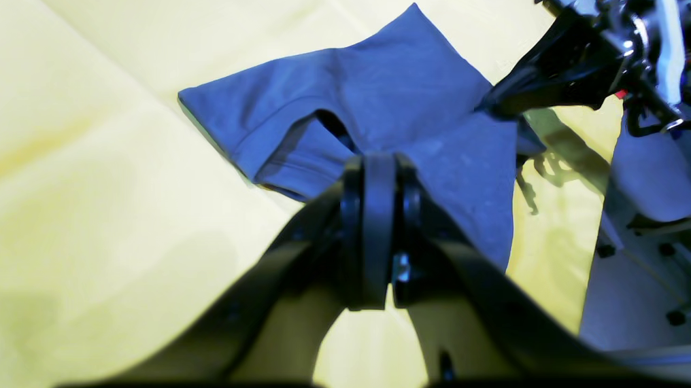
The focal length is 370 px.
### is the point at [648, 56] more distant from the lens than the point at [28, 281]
Yep.

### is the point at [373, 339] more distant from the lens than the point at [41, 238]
Yep.

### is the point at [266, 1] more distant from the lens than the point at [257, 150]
Yep.

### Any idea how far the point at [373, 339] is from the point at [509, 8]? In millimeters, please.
Roughly 562 millimeters in a straight line.

